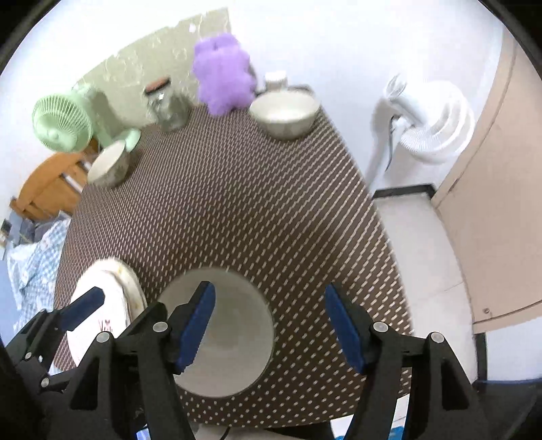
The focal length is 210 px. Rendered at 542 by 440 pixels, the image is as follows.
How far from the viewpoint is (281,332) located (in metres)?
0.224

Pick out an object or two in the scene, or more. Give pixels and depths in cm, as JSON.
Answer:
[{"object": "plate", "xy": [115, 273], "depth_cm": 23.7}]

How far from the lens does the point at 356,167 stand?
324mm

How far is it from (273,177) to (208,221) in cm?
12.6

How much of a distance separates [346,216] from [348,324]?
0.224 meters

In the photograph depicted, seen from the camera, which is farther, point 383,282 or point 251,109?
point 251,109

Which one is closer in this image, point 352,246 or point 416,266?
point 352,246

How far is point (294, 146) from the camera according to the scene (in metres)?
0.363

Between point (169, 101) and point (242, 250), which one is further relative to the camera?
point (169, 101)

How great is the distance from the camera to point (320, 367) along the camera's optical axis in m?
0.198

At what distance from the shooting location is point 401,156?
810 mm

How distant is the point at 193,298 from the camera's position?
9.7cm

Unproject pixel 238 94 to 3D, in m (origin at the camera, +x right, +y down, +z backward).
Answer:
(-0.071, -0.318, -0.403)

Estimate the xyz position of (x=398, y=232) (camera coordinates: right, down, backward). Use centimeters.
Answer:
(72.0, 0.2, -100.6)

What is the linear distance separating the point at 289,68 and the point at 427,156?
1.492ft

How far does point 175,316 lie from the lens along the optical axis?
0.266ft

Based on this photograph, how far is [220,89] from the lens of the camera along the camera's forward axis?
387 millimetres

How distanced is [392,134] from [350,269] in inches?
19.52
